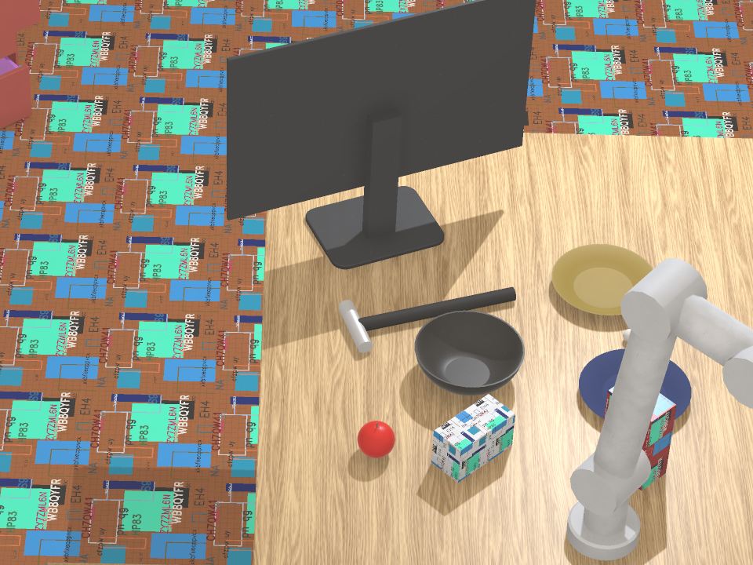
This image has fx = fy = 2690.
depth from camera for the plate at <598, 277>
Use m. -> 4.82 m
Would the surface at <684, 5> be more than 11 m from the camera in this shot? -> no
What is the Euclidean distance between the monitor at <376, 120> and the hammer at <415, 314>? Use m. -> 0.35 m
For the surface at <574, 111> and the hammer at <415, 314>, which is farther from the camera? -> the surface at <574, 111>
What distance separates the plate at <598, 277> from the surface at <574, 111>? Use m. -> 1.56 m
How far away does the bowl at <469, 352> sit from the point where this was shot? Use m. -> 4.66 m
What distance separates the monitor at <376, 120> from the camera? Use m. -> 4.68 m
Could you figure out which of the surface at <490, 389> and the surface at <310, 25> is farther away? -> the surface at <310, 25>
